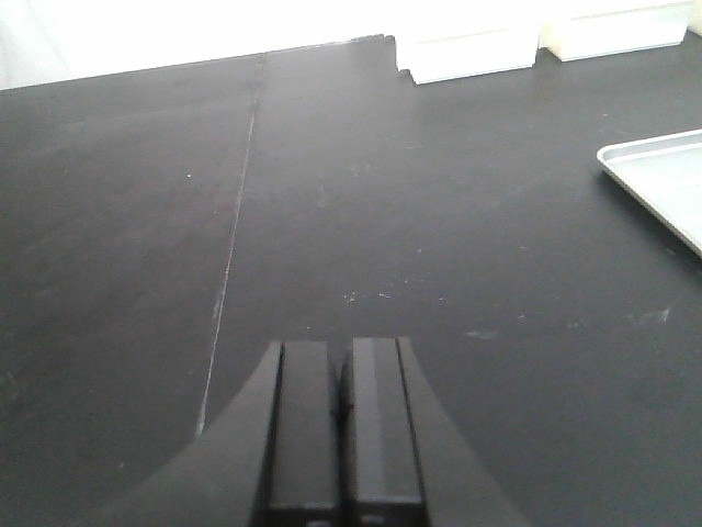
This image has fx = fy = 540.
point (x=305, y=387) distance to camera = 10.0 cm
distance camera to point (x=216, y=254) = 38.6 cm
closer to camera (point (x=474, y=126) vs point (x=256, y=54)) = Point (x=474, y=126)
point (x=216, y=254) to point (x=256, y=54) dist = 46.2 cm
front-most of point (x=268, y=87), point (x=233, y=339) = Point (x=233, y=339)
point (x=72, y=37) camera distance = 73.6 cm
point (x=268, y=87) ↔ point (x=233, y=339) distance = 40.9 cm
